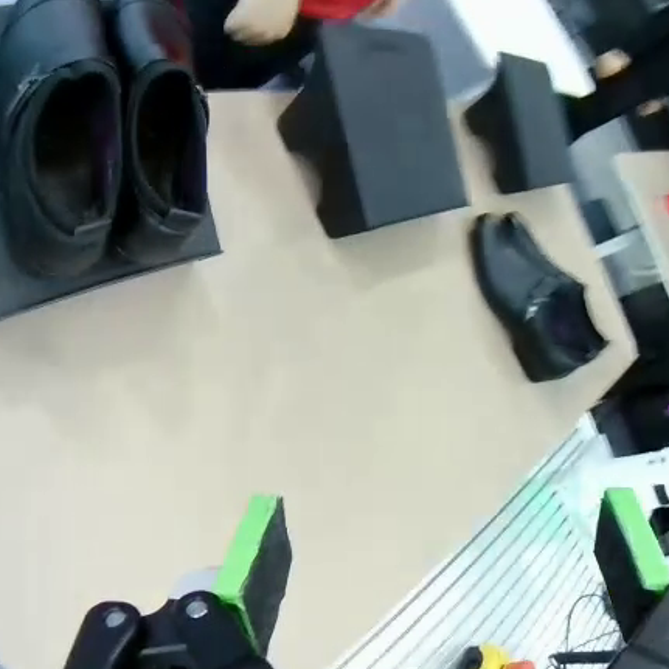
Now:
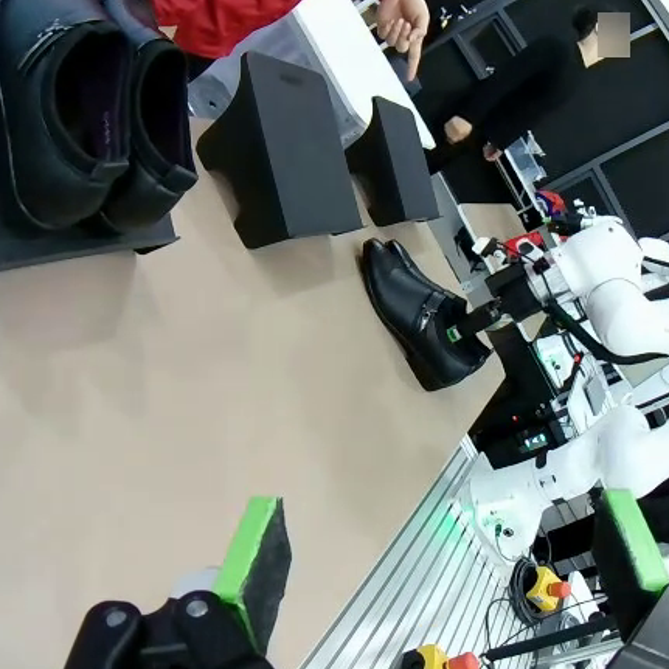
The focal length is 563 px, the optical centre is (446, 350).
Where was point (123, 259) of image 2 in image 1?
[176, 270]
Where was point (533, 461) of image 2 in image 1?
[648, 456]
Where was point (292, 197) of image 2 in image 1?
[376, 184]
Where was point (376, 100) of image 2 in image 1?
[503, 55]
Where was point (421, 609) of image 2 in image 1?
[497, 601]
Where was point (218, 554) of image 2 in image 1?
hidden
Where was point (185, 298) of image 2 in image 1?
[247, 301]
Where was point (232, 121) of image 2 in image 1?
[310, 99]
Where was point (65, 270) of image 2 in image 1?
[111, 285]
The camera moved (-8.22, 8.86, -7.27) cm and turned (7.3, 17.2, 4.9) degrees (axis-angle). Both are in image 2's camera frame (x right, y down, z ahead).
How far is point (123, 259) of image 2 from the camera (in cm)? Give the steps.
Same point in image 1: (176, 270)
Lens distortion: too large to triangulate
Depth ≈ 45.9 cm
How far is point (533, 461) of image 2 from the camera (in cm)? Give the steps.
Same point in image 1: (648, 456)
Lens distortion: too large to triangulate
Depth ≈ 114.0 cm
